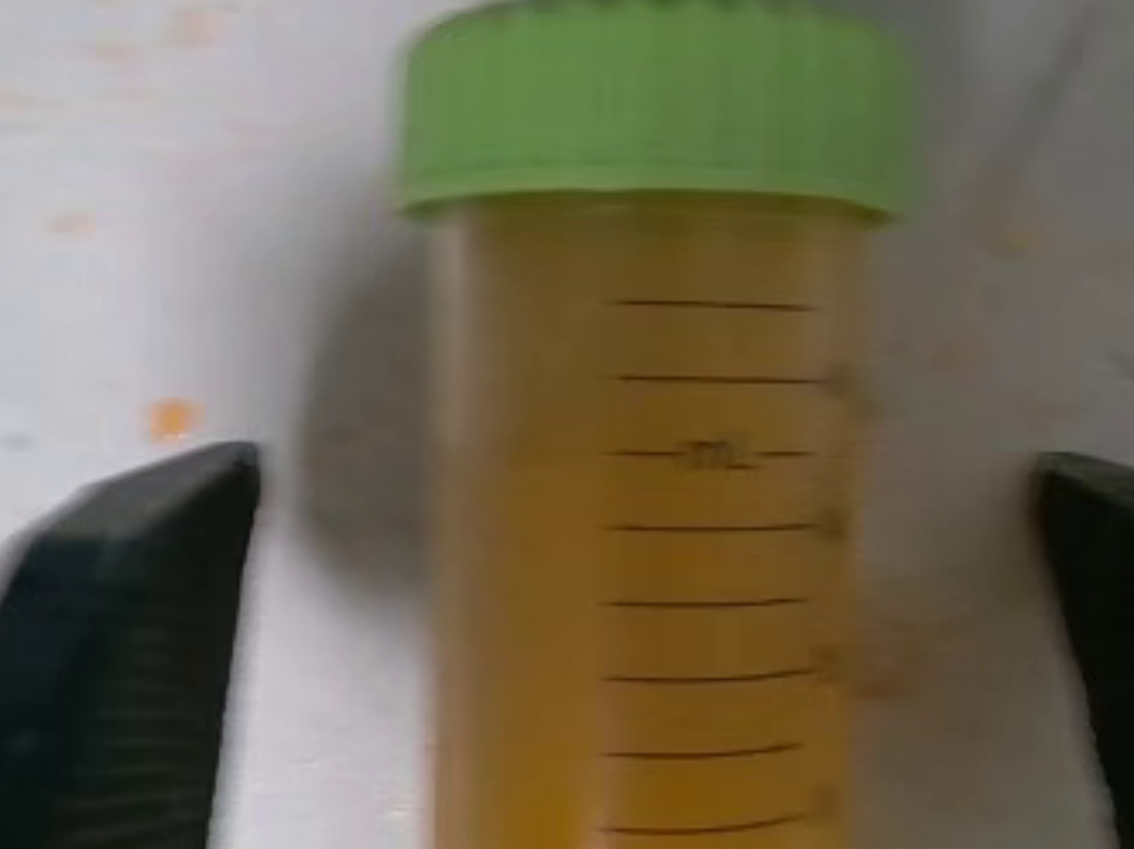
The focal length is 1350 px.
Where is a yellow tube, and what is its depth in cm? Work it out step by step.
Location: (645, 354)
Endpoints: (441, 703), (842, 711)
Apparent size = √((842 − 441)² + (711 − 703)²) = 401 px
Real size ≈ 2.7 cm
Depth = focal length × real size / apparent size = 1350 × 2.7 / 401 = 9.1 cm
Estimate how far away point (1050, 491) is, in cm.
10.0
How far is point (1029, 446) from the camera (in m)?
0.10
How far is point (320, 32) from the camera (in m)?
0.12
